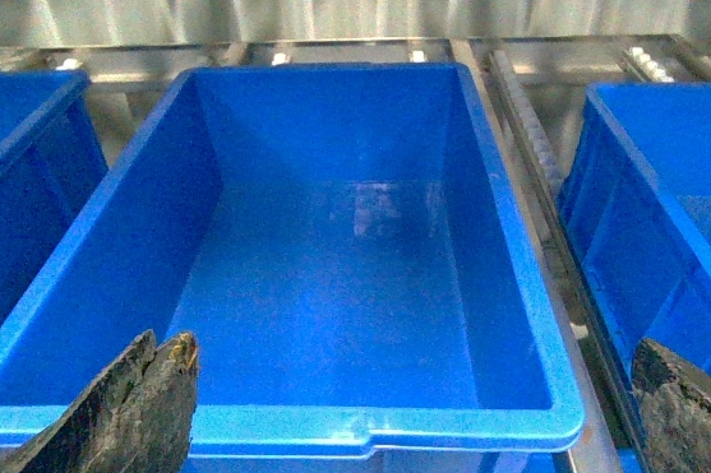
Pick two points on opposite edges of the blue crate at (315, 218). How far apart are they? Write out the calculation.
Real size ≈ 35.7 cm
Edges: (23, 300), (544, 287)
Size in the image = sqrt((544 - 23)^2 + (300 - 287)^2) = 521 px
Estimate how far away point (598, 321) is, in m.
0.52
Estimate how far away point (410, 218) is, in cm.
68.6
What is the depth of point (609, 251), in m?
0.54
